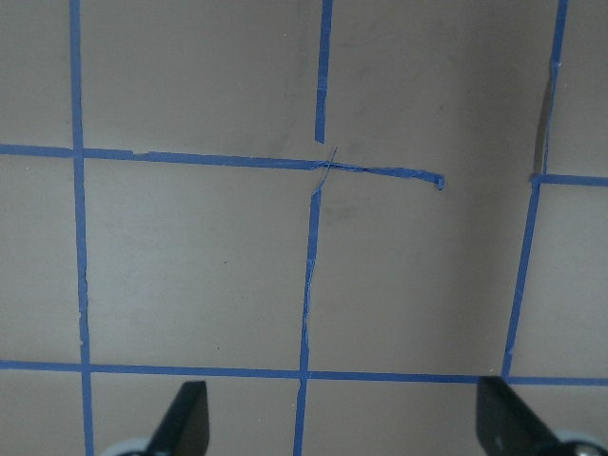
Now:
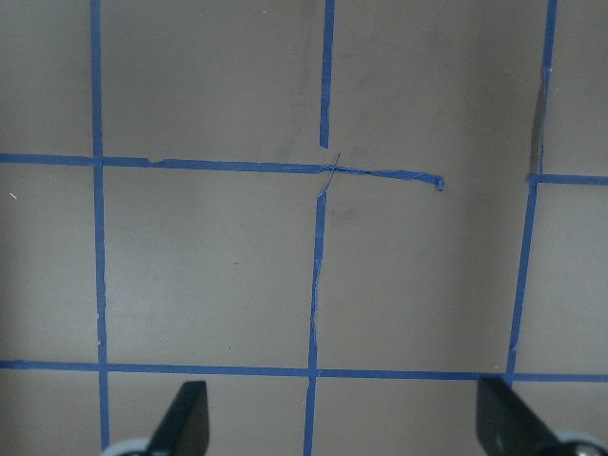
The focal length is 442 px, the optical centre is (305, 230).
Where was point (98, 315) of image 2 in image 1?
[80, 314]
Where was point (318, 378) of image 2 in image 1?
[309, 380]
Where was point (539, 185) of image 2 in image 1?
[542, 185]
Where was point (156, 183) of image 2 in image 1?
[141, 177]
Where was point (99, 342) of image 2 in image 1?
[81, 342]
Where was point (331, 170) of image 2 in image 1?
[327, 167]
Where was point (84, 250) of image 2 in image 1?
[64, 247]
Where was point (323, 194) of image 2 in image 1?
[317, 192]
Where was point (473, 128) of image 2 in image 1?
[476, 124]
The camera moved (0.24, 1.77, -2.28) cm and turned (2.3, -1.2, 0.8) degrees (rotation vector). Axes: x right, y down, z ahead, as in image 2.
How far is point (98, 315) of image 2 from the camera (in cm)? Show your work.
Match in image 1: (80, 314)
Lens distortion: small
With the camera's turn undone = (80, 314) rotated by (-2.3, 1.2, -0.8) degrees = (91, 335)
Disparity in y = 335 − 315 = 20 px
Pixels from centre = 335 − 230 = 105 px
Depth = (focal length × move down − pixels from centre × move ahead) / disparity = (442 × 1.77 − 105 × (-2.28)) / 20 = (782.34 − (-239.4)) / 20 = 1021.74 / 20 = 51.1 cm
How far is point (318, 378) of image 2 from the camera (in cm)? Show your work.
Match in image 1: (309, 380)
Lens distortion: small
With the camera's turn undone = (309, 380) rotated by (-2.3, 1.2, -0.8) degrees = (321, 400)
Disparity in y = 400 − 378 = 22 px
Pixels from centre = 400 − 230 = 170 px
Depth = (focal length × move down − pixels from centre × move ahead) / disparity = (442 × 1.77 − 170 × (-2.28)) / 22 = (782.34 − (-387.6)) / 22 = 1169.94 / 22 = 53.2 cm
